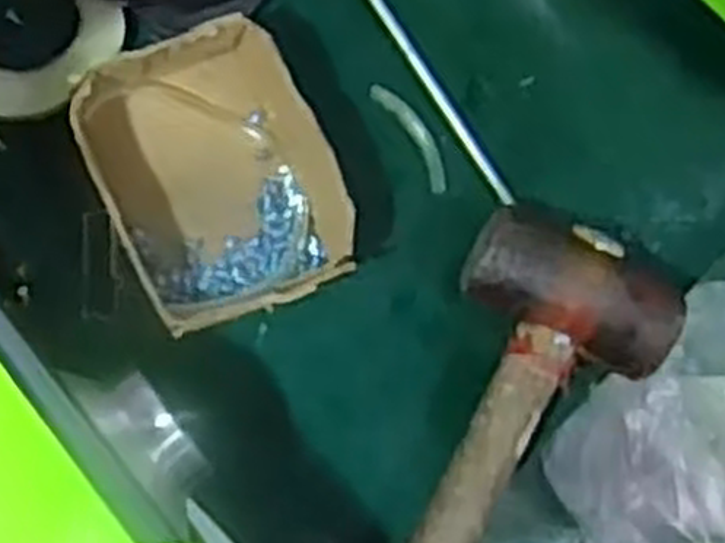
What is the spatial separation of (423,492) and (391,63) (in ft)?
0.719

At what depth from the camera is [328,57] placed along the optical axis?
620 mm

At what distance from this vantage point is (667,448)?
43.23 inches

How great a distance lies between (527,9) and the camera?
24.97 inches

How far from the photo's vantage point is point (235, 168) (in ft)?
1.960

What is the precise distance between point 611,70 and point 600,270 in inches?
4.94

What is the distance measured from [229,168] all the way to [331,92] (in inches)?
2.82

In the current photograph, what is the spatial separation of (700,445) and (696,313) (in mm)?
227

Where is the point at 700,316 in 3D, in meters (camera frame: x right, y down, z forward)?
(0.342, 0.042, 1.288)

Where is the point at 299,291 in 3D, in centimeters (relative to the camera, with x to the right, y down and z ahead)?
(-3.0, 0.9, 55.3)

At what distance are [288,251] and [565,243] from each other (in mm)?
134

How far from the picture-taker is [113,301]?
58.3 cm

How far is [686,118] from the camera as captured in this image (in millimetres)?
645

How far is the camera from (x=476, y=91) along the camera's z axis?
2.054 ft

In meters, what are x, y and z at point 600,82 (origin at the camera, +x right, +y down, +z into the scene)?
(0.123, -0.101, 0.635)

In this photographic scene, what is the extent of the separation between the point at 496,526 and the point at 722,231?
0.762 metres

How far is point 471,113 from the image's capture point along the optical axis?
62.5 cm

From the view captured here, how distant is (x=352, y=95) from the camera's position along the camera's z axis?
24.37 inches
